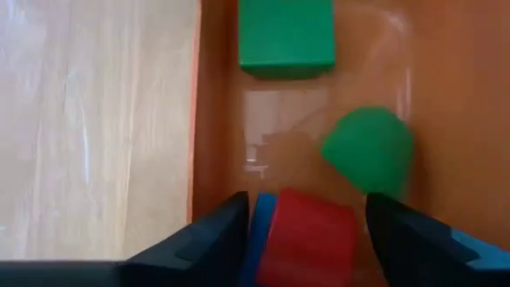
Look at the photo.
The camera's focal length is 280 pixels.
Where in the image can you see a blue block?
(262, 235)
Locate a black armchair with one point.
I don't see the black armchair anywhere in the frame.
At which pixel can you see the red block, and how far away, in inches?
(307, 247), 3.8in
